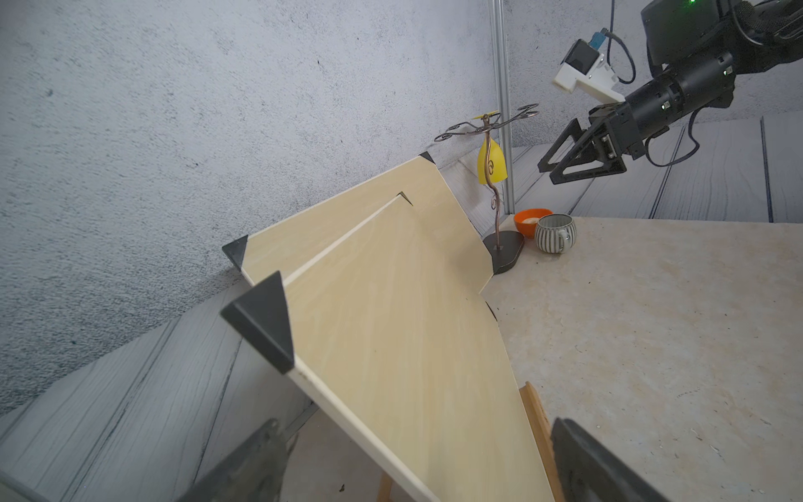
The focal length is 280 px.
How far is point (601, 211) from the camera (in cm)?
75.6
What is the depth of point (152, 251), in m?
0.340
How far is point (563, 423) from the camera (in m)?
0.085
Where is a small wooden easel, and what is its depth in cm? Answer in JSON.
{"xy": [542, 427], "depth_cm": 33.1}
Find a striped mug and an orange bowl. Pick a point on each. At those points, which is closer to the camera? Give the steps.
Striped mug: at (556, 231), depth ≈ 63.6 cm
Orange bowl: at (533, 213), depth ≈ 74.4 cm
Compare the depths: 63.6 < 74.4
Closer to the camera: striped mug
